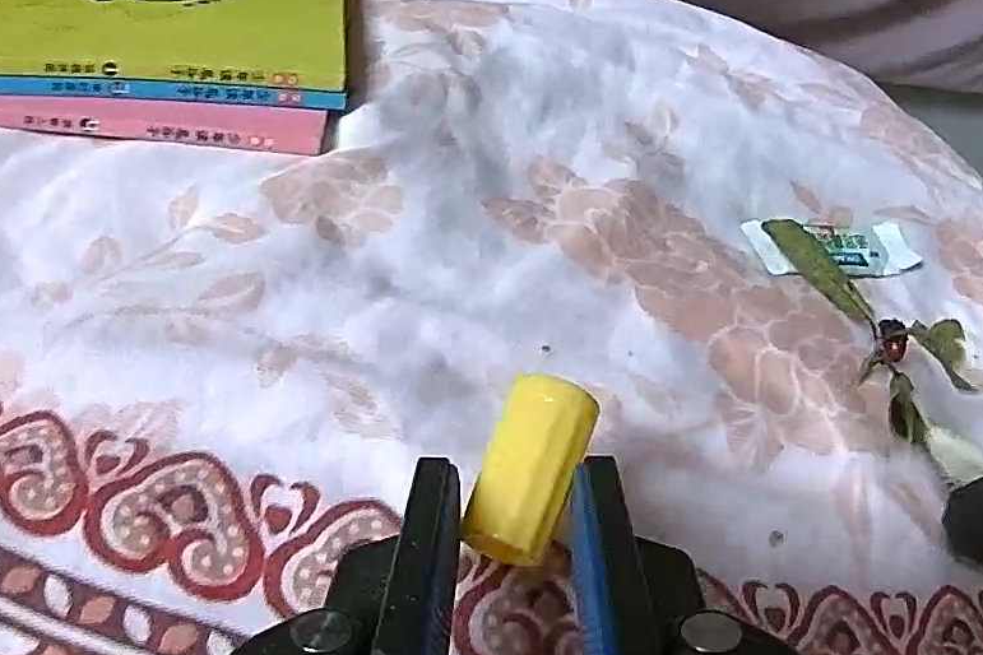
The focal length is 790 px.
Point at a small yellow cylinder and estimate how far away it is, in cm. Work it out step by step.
Pixel: (534, 455)
Opposite edges: (492, 558), (565, 380)
Apparent size = √((565 - 492)² + (558 - 380)²) = 192 px
Physical size ≈ 3.1 cm
Distance = focal length × physical size / apparent size = 790 × 3.1 / 192 = 12.8 cm
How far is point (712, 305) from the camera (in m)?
0.211
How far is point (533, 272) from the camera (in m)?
0.200
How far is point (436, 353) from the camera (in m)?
0.170
